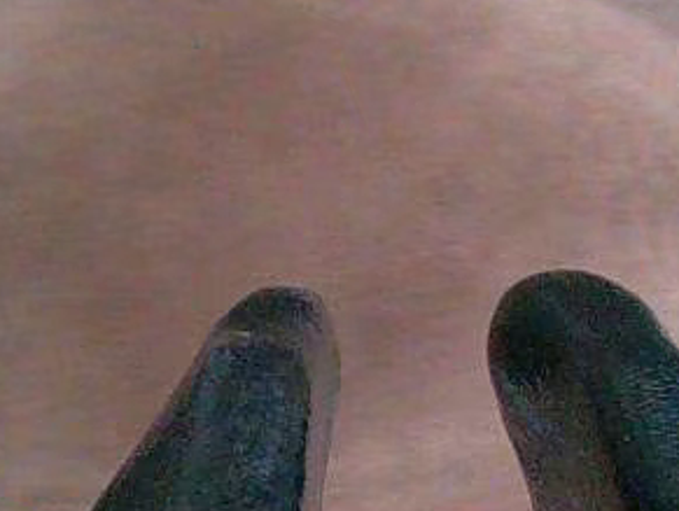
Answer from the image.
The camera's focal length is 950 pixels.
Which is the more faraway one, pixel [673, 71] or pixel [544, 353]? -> Pixel [673, 71].
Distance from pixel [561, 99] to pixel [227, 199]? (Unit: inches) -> 8.1 in or so.
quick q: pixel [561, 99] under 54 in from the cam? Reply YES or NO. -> YES
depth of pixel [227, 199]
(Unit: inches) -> Its depth is about 19.8 in.
